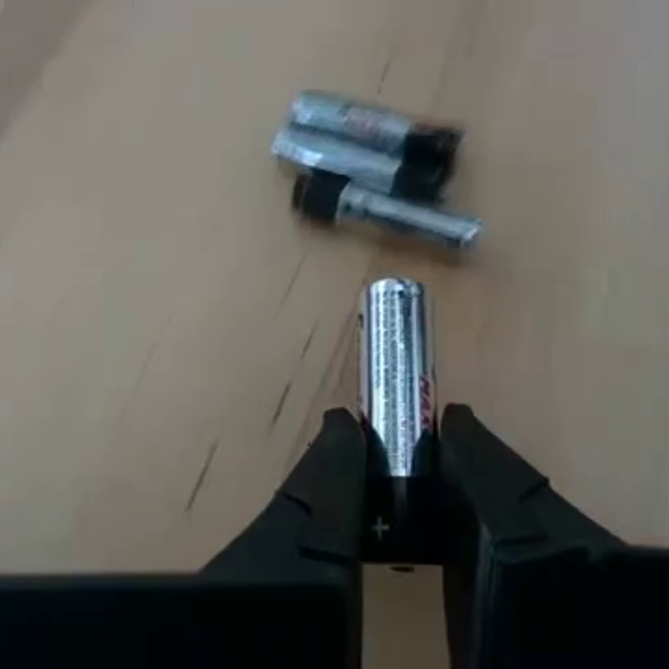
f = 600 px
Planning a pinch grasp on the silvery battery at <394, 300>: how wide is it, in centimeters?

Just about 1.3 cm.

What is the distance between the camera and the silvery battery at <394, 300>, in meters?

Roughly 0.109 m.

